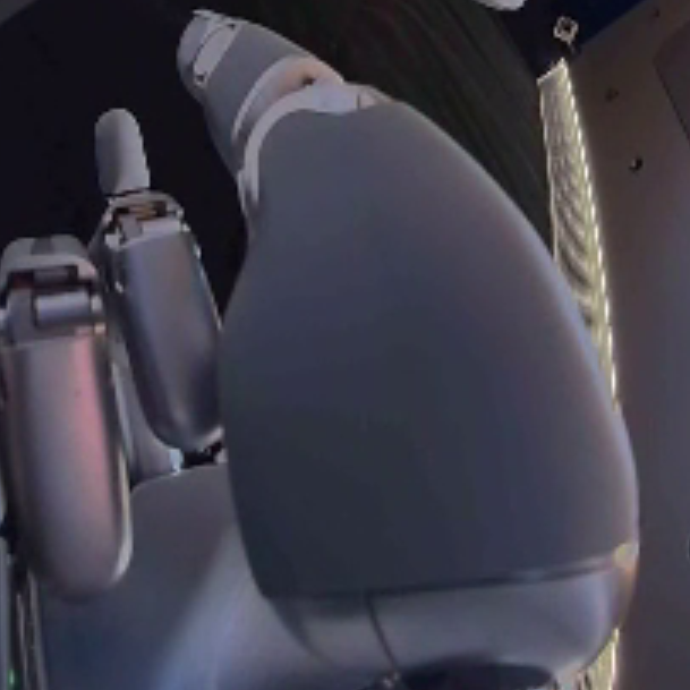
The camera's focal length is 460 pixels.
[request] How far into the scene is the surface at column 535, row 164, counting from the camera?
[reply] about 227.1 centimetres
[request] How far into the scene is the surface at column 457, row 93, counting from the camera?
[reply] about 176.9 centimetres
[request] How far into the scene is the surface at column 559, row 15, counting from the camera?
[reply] about 243.9 centimetres
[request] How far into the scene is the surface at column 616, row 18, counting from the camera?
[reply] about 235.2 centimetres
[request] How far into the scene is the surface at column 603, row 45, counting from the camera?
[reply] about 238.1 centimetres
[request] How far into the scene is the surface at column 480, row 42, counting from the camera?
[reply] about 210.8 centimetres
